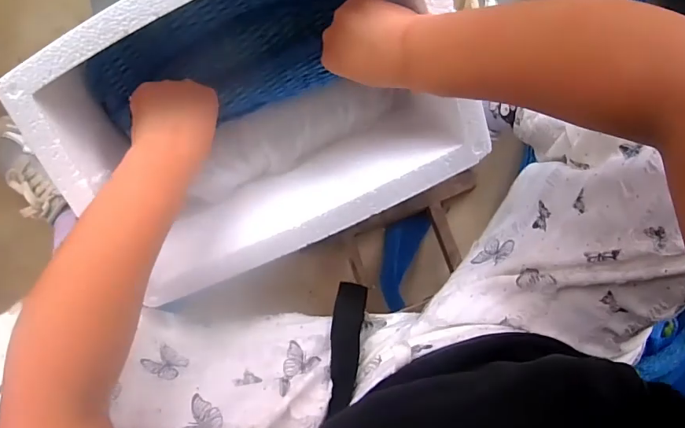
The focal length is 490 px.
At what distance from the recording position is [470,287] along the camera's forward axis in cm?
43.4

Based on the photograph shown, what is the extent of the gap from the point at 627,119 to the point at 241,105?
12.97 inches

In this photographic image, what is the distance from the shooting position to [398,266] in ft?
2.29

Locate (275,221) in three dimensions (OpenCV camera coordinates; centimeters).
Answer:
(-6.0, 0.7, 43.0)

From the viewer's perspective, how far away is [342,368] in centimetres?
42.6

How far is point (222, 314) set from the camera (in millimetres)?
744

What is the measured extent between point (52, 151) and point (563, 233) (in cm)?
41.7

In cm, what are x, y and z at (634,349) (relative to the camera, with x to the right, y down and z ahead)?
(29.2, 13.1, 39.7)

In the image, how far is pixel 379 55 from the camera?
1.092ft

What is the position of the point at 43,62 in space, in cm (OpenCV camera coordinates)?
(-20.1, -10.5, 27.3)

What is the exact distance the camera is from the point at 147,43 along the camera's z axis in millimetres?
381

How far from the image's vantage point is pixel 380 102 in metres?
0.46

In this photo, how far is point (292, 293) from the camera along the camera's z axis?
0.74 meters

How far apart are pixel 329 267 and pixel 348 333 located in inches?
11.01

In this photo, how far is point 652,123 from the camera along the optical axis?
0.18 meters
